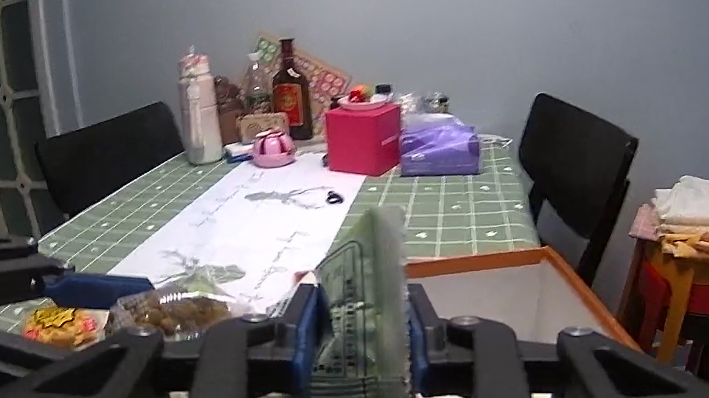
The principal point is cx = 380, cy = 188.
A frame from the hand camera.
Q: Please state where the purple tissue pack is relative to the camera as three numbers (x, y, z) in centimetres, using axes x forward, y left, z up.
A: (94.4, -14.8, 4.8)
